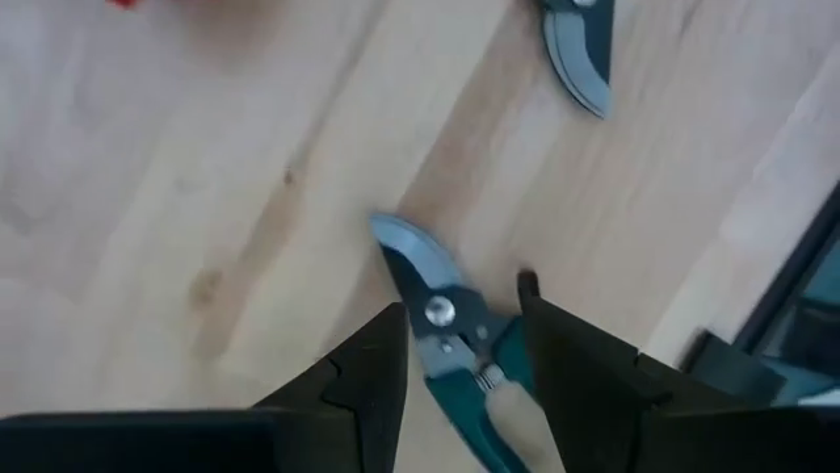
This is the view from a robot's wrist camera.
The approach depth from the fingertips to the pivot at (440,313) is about 0.064 metres.
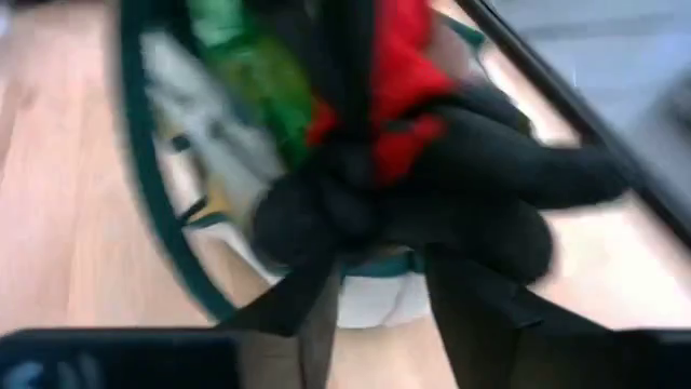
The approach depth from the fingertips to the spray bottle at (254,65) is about 0.048 metres.
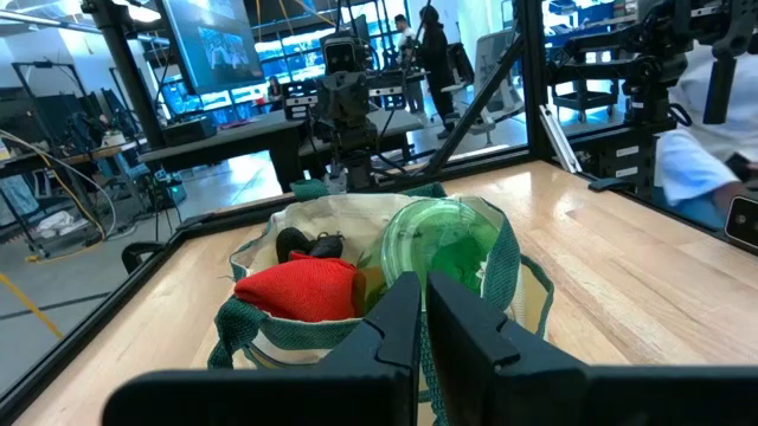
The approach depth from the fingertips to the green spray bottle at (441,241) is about 0.070 metres.
